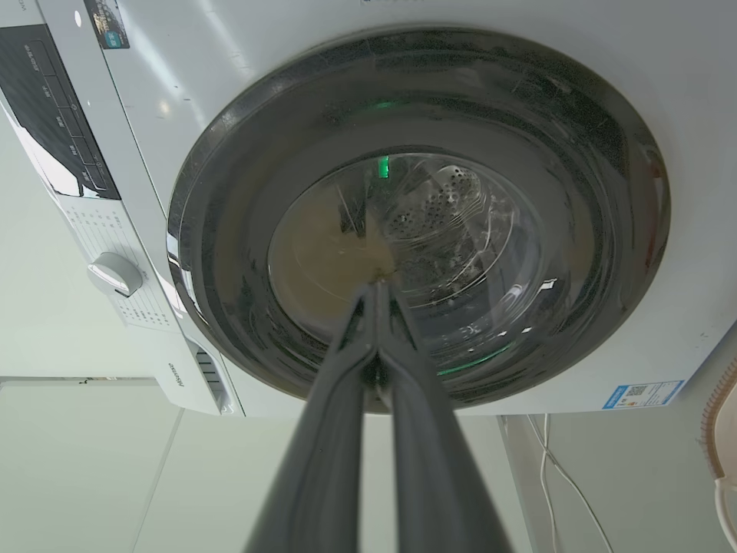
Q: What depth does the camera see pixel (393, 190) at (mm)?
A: 398 mm
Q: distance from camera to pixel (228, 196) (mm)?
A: 342 mm
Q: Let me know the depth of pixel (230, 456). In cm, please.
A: 128.3 cm
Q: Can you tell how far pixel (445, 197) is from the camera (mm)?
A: 406 mm
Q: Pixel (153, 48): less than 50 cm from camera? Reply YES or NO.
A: YES
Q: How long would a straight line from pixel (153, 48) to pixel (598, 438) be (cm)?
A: 107.8 cm
